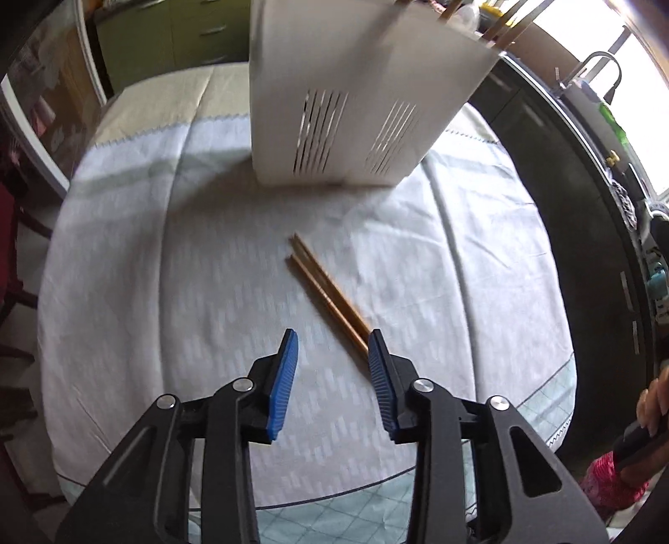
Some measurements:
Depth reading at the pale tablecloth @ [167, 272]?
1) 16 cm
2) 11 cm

1)

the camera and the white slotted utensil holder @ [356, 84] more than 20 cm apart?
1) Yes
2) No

2)

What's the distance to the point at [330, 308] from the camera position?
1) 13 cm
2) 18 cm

2)

